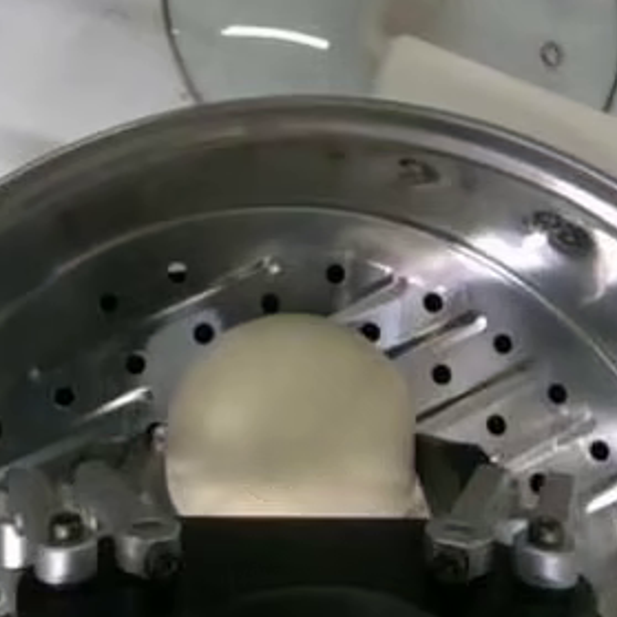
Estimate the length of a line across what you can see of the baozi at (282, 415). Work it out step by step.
Actual size ≈ 7.5 cm
Endpoints: (169, 415), (414, 415)
Size in pixels = 414 − 169 = 245 px
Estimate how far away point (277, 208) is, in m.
0.241
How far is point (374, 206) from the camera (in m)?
0.236
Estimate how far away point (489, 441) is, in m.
0.241
